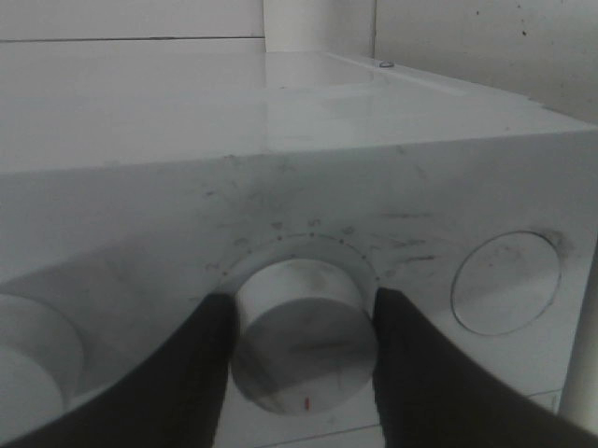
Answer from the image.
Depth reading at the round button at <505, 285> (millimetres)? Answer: 139
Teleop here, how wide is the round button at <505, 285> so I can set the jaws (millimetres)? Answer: 36
